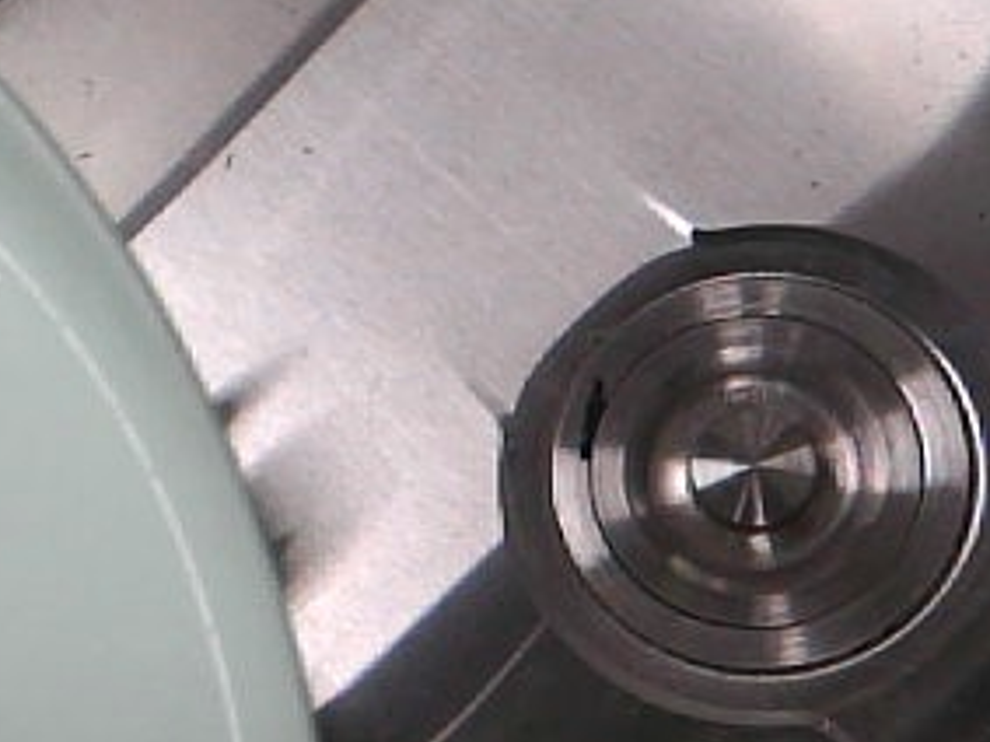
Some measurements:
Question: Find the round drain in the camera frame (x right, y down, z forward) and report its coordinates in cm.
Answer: (11.5, -2.4, 46.8)

